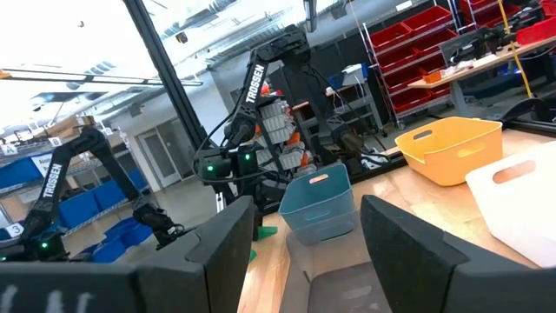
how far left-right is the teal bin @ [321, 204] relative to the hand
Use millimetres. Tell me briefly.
About 58 mm to the right, I think.
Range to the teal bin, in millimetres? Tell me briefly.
That's 475 mm.
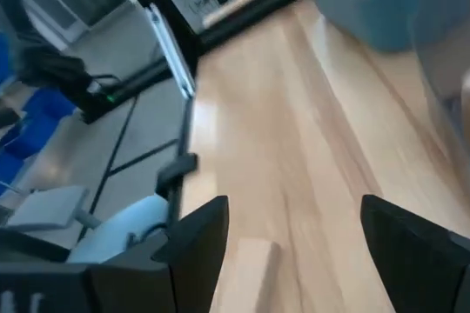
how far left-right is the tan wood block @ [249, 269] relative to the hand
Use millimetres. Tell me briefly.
About 23 mm to the left, I think.
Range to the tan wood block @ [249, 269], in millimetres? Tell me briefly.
That's 194 mm.
